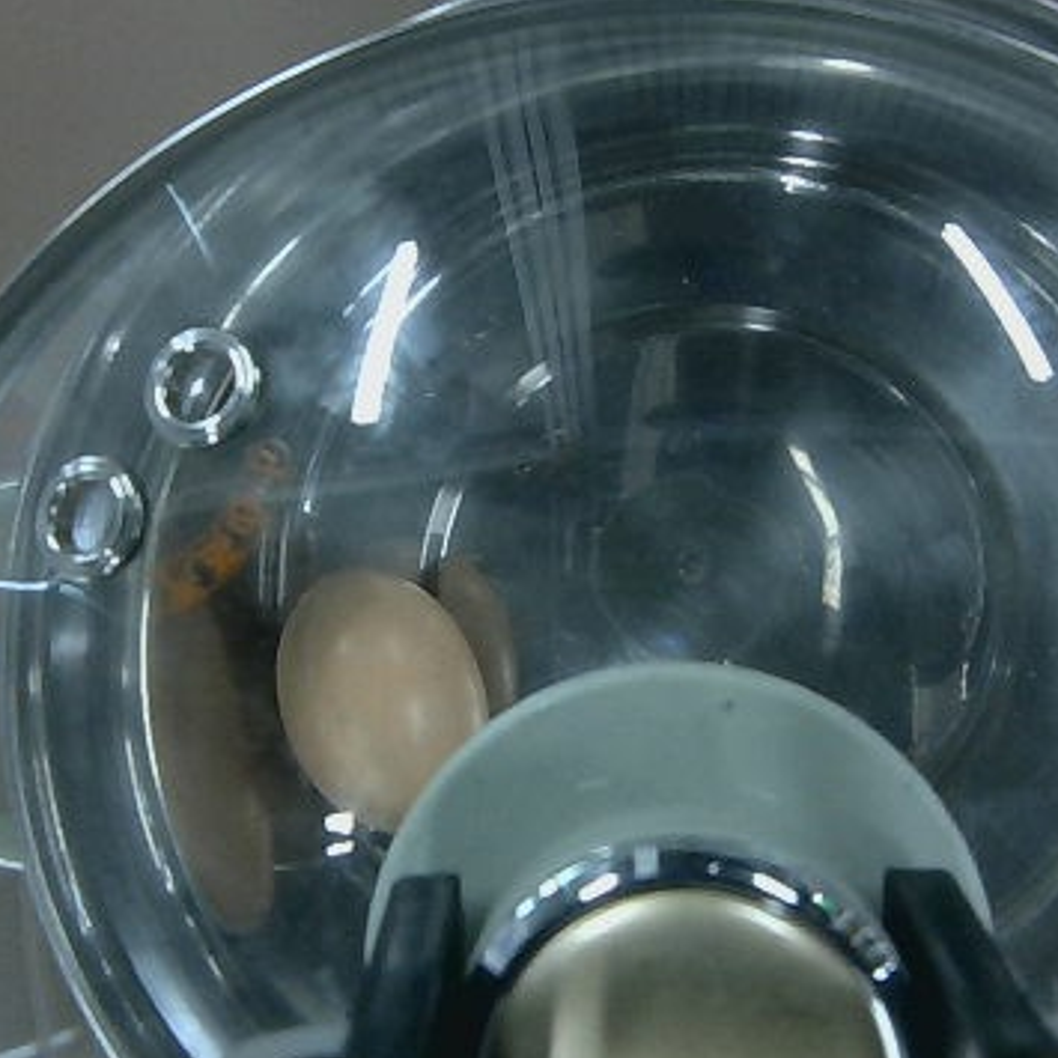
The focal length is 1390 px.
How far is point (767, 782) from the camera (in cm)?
15.2
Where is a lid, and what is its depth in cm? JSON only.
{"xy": [397, 299], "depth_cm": 23.1}
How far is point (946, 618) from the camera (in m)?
0.256
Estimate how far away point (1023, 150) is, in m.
0.199
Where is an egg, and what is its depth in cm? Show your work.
Pixel: (377, 675)
Opposite edges: (301, 767), (438, 606)
Size in pixels = √((438 − 301)² + (767 − 606)²) = 211 px
Actual size ≈ 3.8 cm
Distance = focal length × actual size / size in pixels = 1390 × 3.8 / 211 = 25.0 cm
